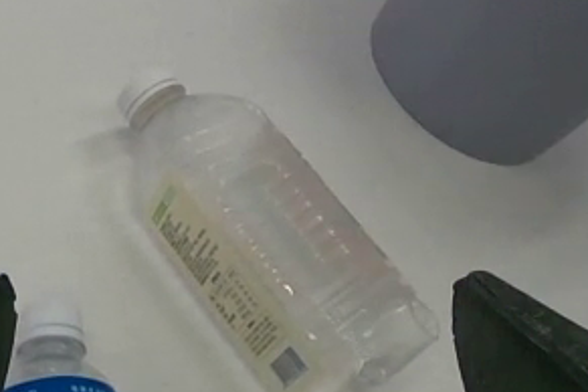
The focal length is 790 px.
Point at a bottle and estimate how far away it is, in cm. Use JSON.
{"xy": [310, 302], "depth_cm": 41.4}
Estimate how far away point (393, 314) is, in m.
0.433
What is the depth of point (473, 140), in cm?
63.5
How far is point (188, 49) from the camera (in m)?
0.581
